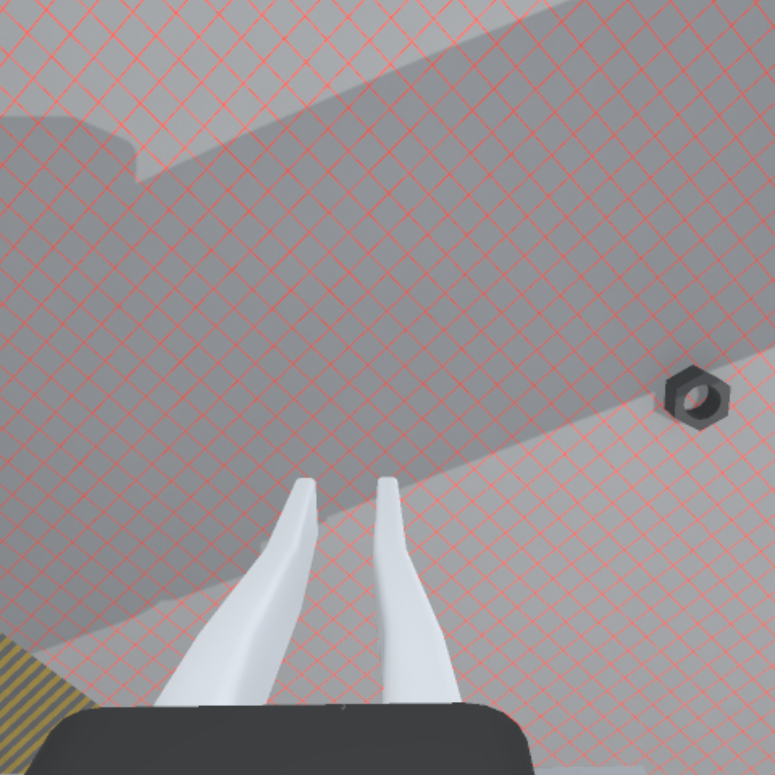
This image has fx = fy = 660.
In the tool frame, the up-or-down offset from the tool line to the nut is 1.2 cm up.
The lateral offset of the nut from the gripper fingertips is 10.8 cm to the right.
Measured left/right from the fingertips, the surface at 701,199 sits 10.0 cm to the right.
